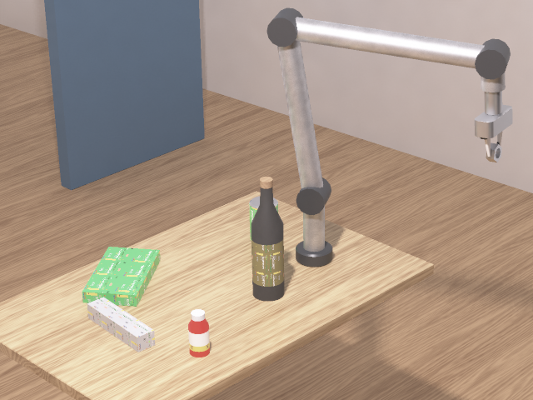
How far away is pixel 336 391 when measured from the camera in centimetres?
428.4

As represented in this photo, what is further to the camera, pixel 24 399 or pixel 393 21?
pixel 393 21

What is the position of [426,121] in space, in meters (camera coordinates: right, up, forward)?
(0.696, 0.342, 5.839)

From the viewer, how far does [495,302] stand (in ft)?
15.67

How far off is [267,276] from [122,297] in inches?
13.61

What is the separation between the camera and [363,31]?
10.087ft

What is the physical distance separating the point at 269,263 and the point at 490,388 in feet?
4.63

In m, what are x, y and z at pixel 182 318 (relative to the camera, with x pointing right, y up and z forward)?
(-0.194, -0.276, 3.124)

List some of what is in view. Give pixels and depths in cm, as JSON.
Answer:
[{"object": "bottle", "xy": [198, 334], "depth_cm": 294.4}]

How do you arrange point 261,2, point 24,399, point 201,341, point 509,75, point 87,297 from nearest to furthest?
point 201,341
point 87,297
point 24,399
point 509,75
point 261,2

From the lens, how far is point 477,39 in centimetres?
551.0

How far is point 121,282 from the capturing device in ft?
10.57

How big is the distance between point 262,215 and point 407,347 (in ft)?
5.10

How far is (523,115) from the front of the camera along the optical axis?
215.79 inches

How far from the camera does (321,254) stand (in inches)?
130.93

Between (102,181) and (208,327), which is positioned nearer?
(208,327)

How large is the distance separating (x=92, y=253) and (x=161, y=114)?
98.4cm

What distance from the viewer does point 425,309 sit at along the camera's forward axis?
15.541 ft
